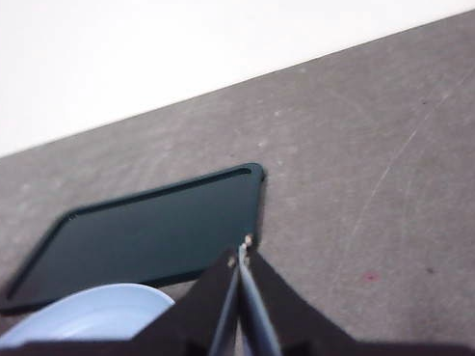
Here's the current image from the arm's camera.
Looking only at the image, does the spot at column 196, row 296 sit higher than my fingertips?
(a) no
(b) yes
(a)

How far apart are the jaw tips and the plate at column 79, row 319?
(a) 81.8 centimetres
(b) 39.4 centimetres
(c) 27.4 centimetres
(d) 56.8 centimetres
(c)

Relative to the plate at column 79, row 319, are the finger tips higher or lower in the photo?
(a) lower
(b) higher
(b)

